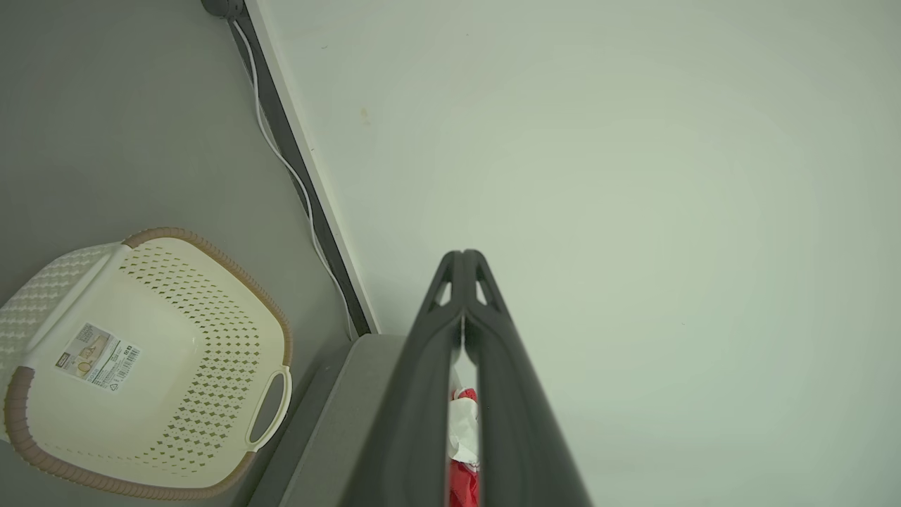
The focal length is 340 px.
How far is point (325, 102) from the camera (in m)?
0.581
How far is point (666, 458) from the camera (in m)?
1.095
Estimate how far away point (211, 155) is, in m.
0.507
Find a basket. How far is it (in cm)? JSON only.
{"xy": [145, 336], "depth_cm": 40.5}
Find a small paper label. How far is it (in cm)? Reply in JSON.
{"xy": [98, 358], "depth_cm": 35.5}
